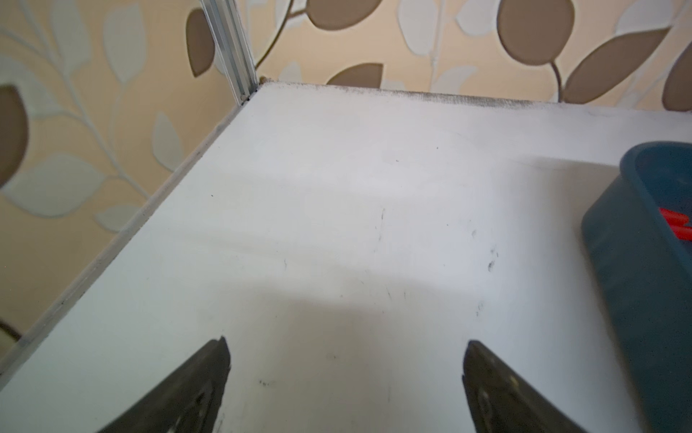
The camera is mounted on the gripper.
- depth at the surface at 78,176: 8.7 inches
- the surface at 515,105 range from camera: 13.7 inches
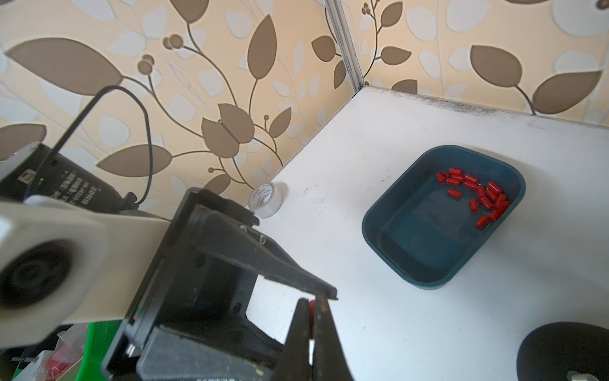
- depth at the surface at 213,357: 4.2 inches
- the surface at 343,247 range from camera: 18.8 inches
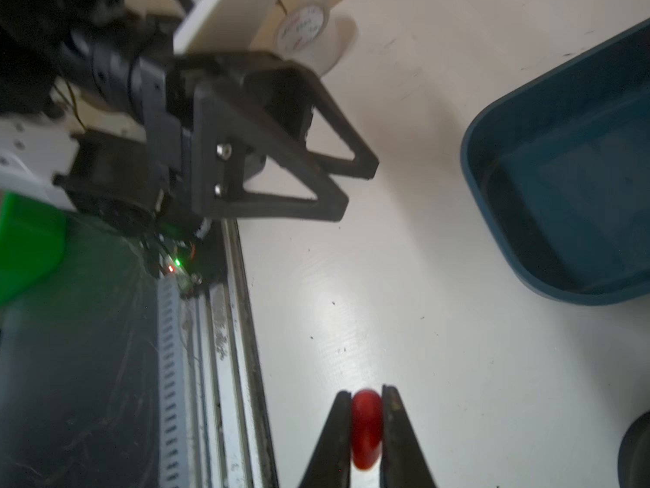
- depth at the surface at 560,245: 8.8 inches
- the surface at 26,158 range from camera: 12.0 inches
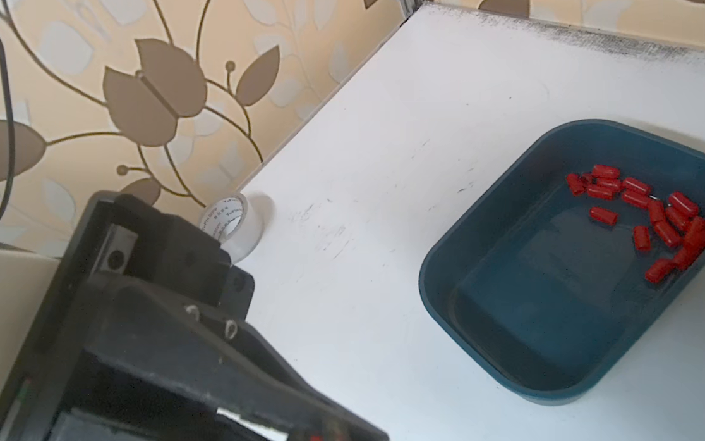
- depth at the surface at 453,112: 24.1 inches
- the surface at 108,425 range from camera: 4.3 inches
